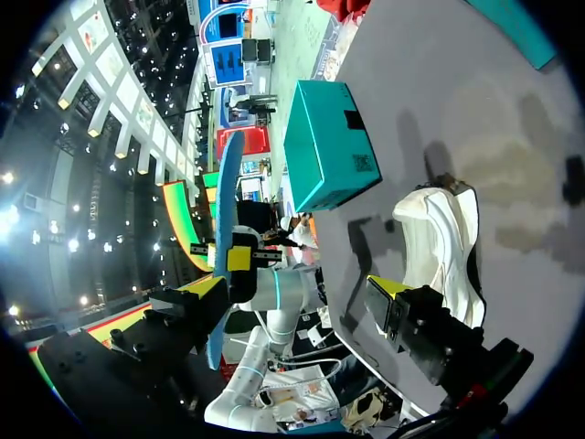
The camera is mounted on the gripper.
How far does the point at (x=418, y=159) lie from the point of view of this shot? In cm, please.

approx. 28.2 cm

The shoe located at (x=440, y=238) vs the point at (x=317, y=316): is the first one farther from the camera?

no

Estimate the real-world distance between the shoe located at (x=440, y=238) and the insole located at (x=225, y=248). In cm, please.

approx. 22.3 cm

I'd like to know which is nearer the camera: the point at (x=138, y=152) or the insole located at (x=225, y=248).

the insole located at (x=225, y=248)

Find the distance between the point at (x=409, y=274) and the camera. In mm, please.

approx. 228 mm

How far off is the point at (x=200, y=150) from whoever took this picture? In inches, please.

approx. 312.7 in

